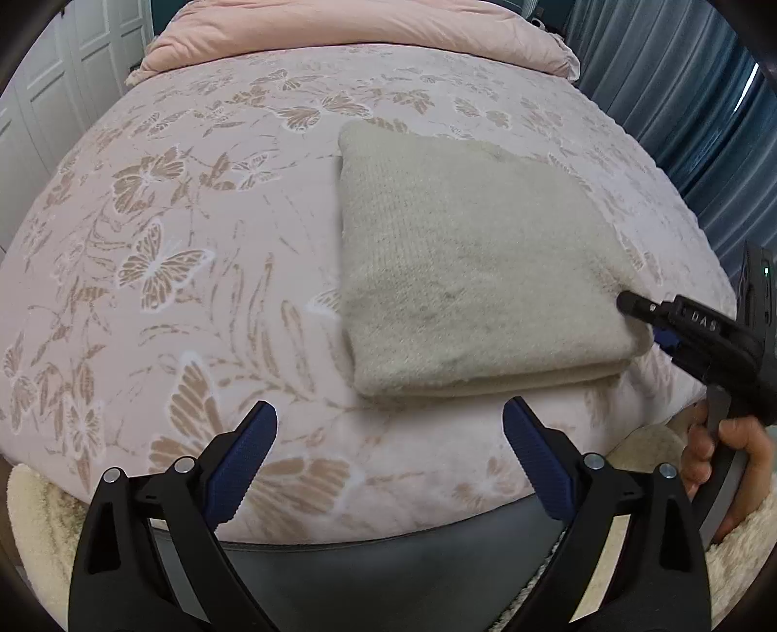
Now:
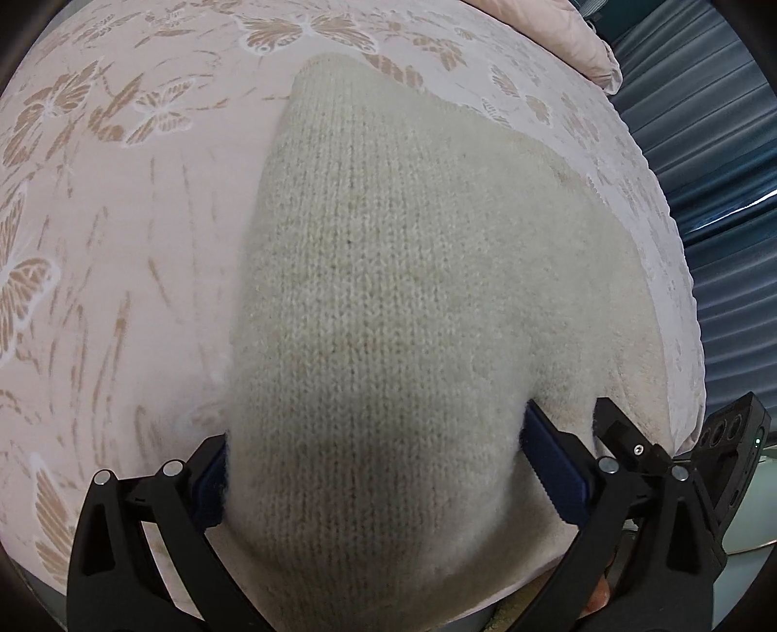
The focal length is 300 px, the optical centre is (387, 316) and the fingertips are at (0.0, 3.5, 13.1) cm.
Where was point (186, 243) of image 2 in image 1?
[300, 228]
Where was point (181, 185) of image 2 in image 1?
[288, 204]
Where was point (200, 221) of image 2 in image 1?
[305, 217]
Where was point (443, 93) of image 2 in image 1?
[422, 131]
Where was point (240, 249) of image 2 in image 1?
[331, 225]
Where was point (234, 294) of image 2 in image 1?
[333, 244]
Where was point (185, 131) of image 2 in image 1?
[278, 180]
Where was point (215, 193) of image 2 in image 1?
[309, 205]
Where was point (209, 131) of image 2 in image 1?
[293, 178]
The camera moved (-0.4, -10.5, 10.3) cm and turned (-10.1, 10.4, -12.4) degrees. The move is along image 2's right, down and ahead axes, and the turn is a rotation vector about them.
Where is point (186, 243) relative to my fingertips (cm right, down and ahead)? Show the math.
Same point in image 1: (300, 228)
Lens distortion: significant, but it mostly cancels in the depth
With the camera's turn undone = (300, 228) rotated by (10.1, -10.4, 12.4) degrees = (259, 132)
Shift in y = 132 - 243 = -111 px
Pixels from centre = 132 - 316 = -184 px
Depth = (focal length × move down - pixels from centre × move ahead) / shift = (300 × (-10.5) - (-184) × 10.3) / (-111) = (-3150 - (-1895.2)) / (-111) = -1254.8 / (-111) = 11.3 cm
Right of the camera ≈ -9.3 cm
Down from the camera ≈ -3.3 cm
From the fingertips = (right, down, depth) - fingertips = (-9.3, -3.3, 11.3) - (0.0, 3.5, 13.1) = (-9.3, -6.8, -1.8) cm
Would the fingertips close on that exact spot? no
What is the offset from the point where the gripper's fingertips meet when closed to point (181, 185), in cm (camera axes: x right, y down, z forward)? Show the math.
Same point in image 1: (288, 204)
Lens distortion: too large to triangulate
Estimated depth ≈ 11.5 cm
Right of the camera ≈ -10.5 cm
Down from the camera ≈ -6.6 cm
From the fingertips = (right, down, depth) - fingertips = (-10.5, -6.6, 11.5) - (0.0, 3.5, 13.1) = (-10.5, -10.1, -1.6) cm
Would the fingertips close on that exact spot? no
